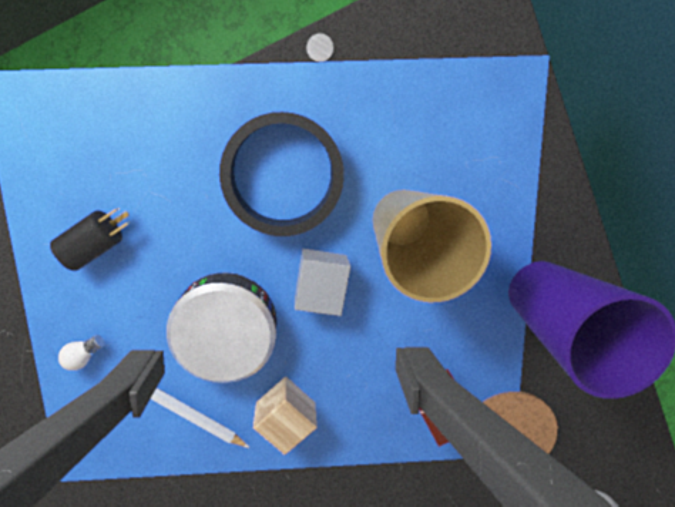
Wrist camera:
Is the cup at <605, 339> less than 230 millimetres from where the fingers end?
No
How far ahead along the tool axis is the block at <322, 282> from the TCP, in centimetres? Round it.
18 centimetres
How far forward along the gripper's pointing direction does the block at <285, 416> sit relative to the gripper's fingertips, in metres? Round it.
0.18 metres
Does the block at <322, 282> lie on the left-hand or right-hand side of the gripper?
Right
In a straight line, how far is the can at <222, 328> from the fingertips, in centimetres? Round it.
20 centimetres
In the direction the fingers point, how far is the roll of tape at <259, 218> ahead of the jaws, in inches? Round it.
8 inches
